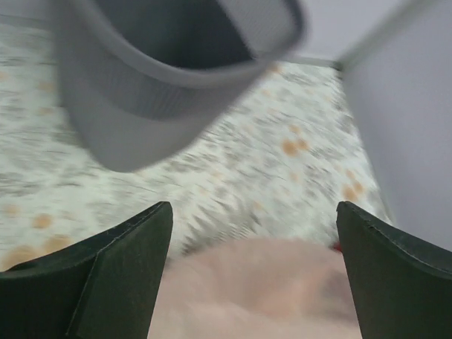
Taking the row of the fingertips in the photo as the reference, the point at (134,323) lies below it.
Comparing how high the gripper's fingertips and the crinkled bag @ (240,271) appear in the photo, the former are higher.
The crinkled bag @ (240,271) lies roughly 27.9 centimetres from the fingertips.
